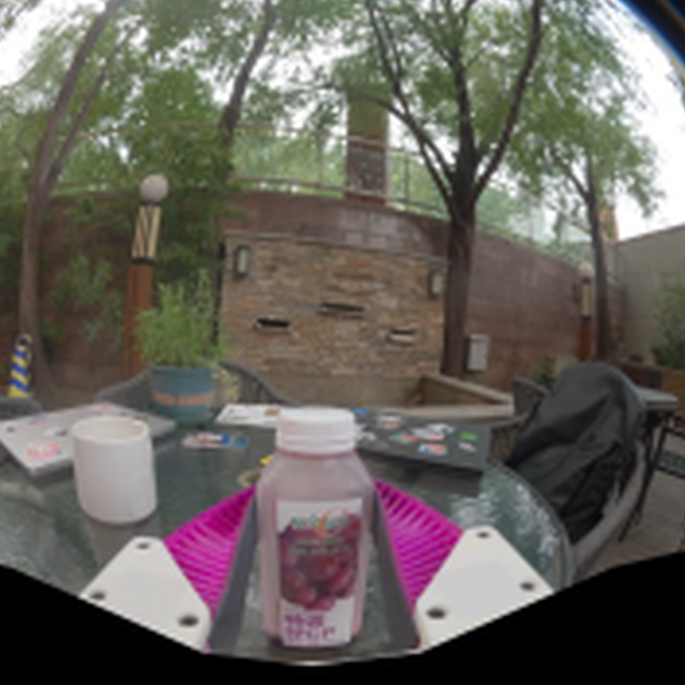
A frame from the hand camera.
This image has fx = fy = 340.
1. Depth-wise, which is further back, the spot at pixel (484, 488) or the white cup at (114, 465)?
The spot at pixel (484, 488)
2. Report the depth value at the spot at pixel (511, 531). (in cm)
31.0 centimeters
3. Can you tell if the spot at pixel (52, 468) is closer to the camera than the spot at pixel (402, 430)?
Yep
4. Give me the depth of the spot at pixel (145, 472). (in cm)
28.4 centimeters
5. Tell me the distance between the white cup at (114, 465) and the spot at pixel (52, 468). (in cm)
16.6 centimeters
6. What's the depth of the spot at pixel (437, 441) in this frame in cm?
58.3 centimeters
